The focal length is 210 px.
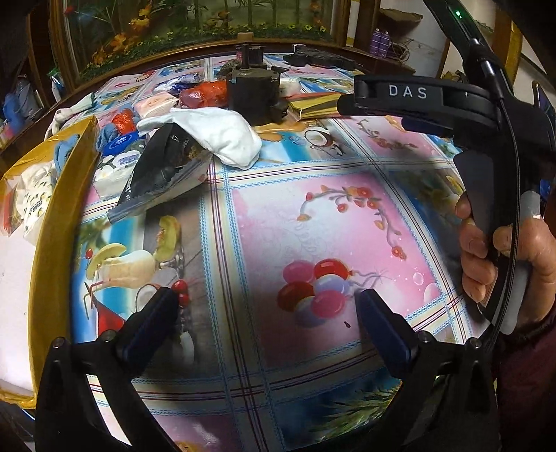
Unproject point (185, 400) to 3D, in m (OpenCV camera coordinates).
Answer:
(-0.042, 0.088, 0.078)

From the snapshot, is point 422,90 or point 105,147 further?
point 105,147

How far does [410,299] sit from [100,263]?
8.42 inches

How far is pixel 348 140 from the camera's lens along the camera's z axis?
0.204 metres

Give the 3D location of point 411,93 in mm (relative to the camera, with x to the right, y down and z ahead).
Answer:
(70, -66, 72)

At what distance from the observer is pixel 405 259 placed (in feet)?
0.416

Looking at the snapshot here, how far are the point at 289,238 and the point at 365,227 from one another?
57 mm

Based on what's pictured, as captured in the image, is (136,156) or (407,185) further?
(407,185)

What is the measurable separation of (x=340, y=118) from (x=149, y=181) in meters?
0.235

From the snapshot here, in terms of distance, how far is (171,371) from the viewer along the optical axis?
0.282ft

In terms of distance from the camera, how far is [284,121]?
222 millimetres

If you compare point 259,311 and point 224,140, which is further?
point 224,140

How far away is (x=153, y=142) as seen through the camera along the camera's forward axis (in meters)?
0.132

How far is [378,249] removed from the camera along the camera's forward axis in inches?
5.18

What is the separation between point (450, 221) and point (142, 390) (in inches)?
10.57

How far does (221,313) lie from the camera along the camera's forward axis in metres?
0.107

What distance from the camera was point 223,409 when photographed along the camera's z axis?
0.077m

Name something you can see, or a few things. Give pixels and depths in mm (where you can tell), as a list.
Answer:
- gold-rimmed box [59,195]
- black foil pouch [163,170]: 107 mm
- white cloth [222,134]: 150 mm
- patterned tablecloth [313,223]: 143 mm
